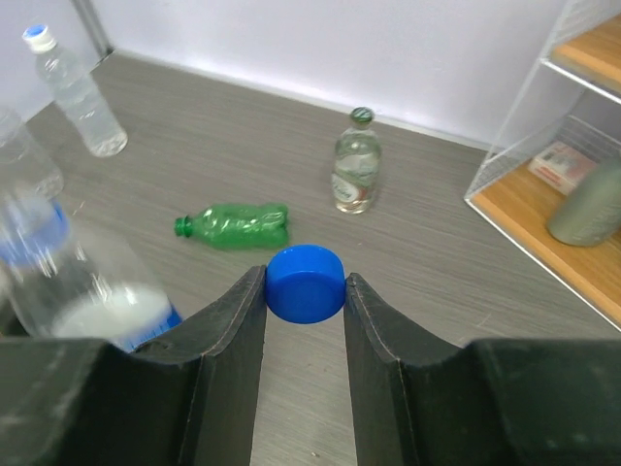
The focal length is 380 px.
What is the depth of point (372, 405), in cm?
7.6
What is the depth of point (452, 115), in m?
0.674
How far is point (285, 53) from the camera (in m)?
0.710
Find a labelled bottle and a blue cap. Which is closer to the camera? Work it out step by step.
Labelled bottle: at (26, 164), depth ≈ 54.6 cm
Blue cap: at (305, 286), depth ≈ 13.1 cm
Compare the depths: 13.1 < 54.6
Closer to the camera: blue cap
